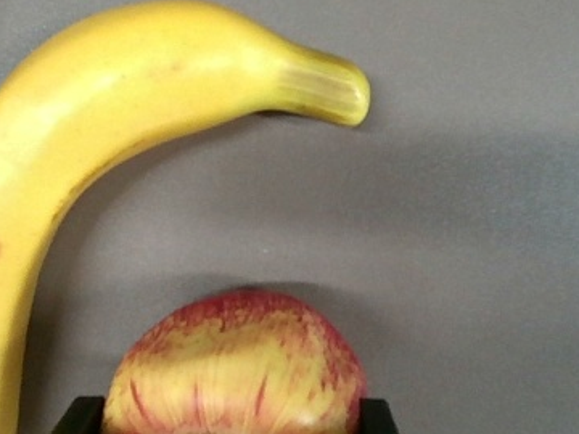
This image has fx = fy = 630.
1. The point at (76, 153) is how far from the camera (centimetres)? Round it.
Its depth is about 15 centimetres.
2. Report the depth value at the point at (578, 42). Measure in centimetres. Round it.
Around 19 centimetres.
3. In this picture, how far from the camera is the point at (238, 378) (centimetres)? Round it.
Its depth is about 14 centimetres.
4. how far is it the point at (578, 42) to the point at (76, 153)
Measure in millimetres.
Estimated: 152 millimetres.
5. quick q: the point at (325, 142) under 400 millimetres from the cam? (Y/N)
Y.
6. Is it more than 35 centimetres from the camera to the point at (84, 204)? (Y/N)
N.
